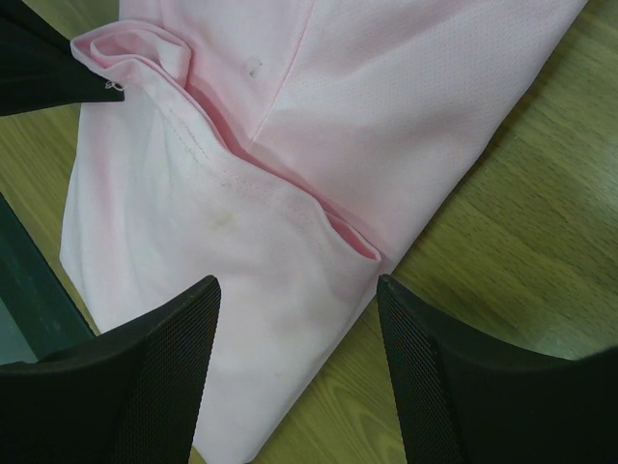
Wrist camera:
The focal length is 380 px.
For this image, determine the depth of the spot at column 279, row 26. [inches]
6.5 in
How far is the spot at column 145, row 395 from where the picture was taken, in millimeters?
84 mm
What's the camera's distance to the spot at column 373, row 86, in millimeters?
151 mm
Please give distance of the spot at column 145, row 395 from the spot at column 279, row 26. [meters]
0.153 m
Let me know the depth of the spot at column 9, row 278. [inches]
17.2 in
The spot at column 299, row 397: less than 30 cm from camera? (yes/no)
yes
